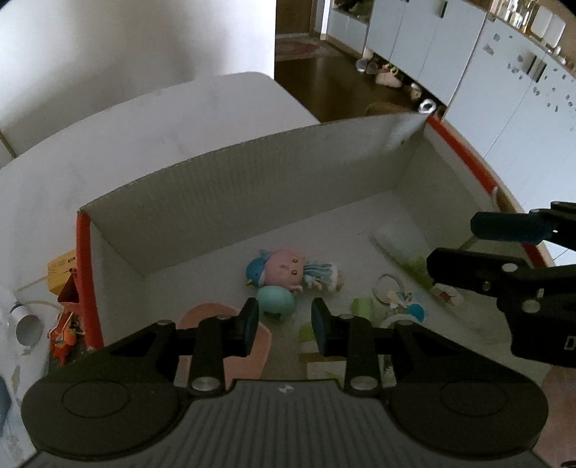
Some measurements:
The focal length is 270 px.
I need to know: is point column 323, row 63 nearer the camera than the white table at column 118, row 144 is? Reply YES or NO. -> NO
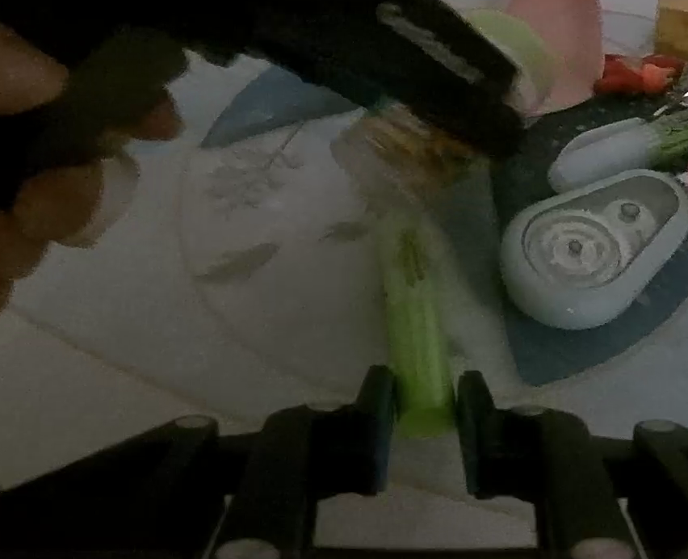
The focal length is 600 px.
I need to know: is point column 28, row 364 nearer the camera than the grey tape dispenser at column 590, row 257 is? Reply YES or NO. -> NO
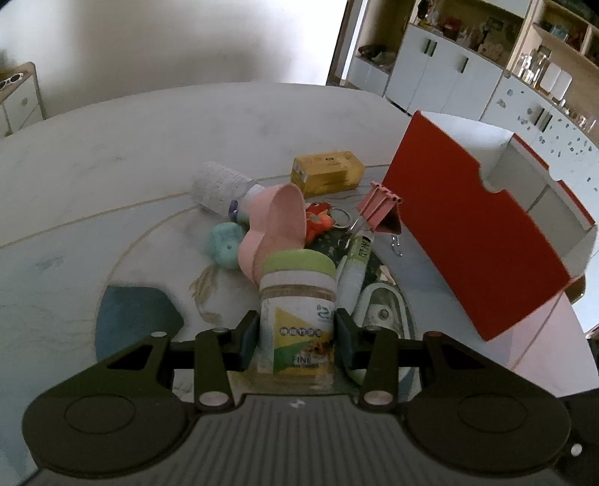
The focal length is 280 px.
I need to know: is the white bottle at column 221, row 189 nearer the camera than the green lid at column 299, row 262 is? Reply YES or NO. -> NO
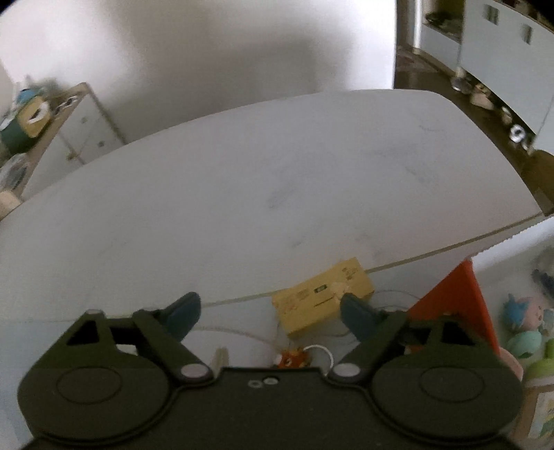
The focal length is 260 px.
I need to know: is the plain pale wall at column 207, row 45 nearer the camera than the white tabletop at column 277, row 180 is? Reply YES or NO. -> NO
